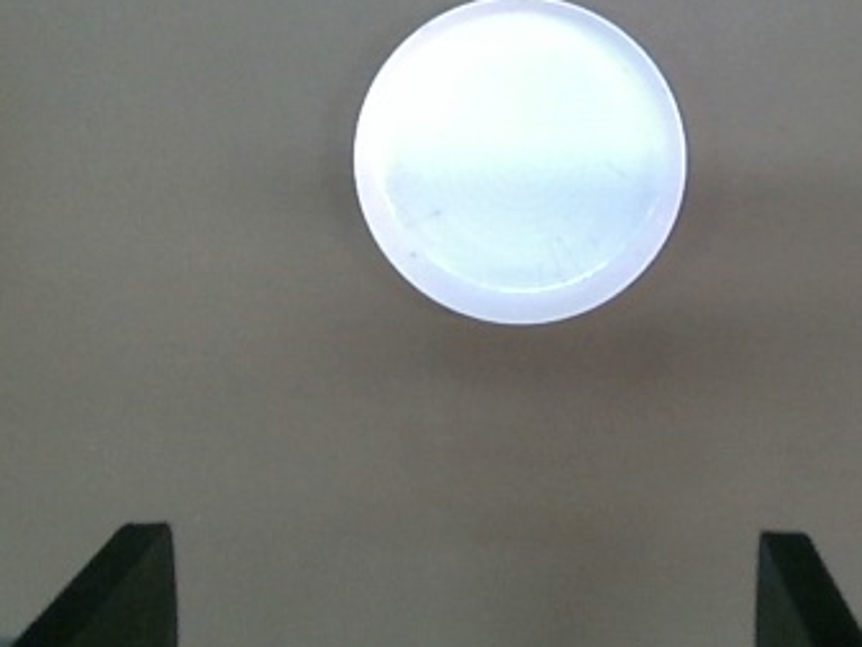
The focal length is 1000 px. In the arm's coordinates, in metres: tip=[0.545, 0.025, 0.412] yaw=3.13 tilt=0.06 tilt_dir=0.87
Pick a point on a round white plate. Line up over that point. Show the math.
Round white plate: at (519, 157)
Going straight down, the gripper lands at: (539, 185)
Error right in the image ≈ -0.011 m
Error up in the image ≈ 0.015 m
Image right, in the arm's axes = (cos(yaw), sin(yaw)) = (cos(3.13), sin(3.13)) = (-1.000, 0.012)
Image up, in the arm's axes = (-sin(yaw), cos(yaw)) = (-0.012, -1.000)
Move = error right × image right + error up × image up = -0.011 × (-1.000, 0.012) + 0.015 × (-0.012, -1.000) = (0.011, -0.015) m
Target = tip + move = (0.545, 0.025) + (0.011, -0.015) = (0.556, 0.010) m
Length of the move = √(0.011² + (-0.015)²) = 0.019 m
Lined up already (within 0.02 m)? 0.019 < 0.02, so yes
